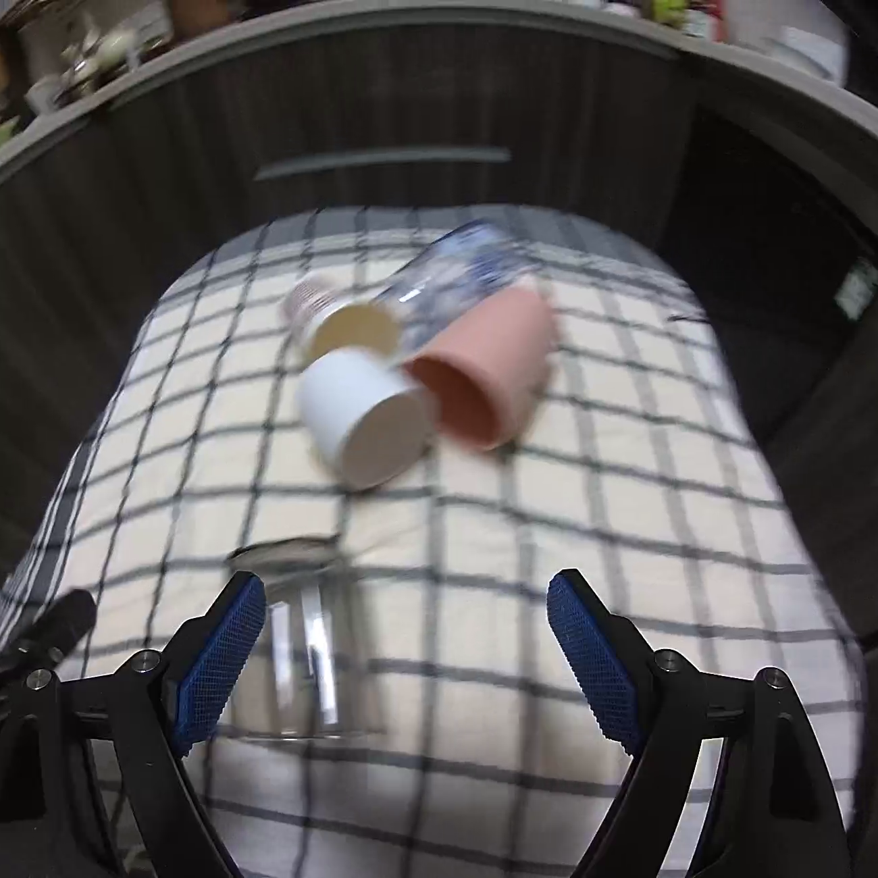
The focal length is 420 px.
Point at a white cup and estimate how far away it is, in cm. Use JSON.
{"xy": [367, 419], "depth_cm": 20.9}
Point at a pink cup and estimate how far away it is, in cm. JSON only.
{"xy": [484, 370], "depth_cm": 21.1}
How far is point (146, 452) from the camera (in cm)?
28.5
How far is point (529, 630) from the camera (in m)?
0.204
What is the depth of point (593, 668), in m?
0.082
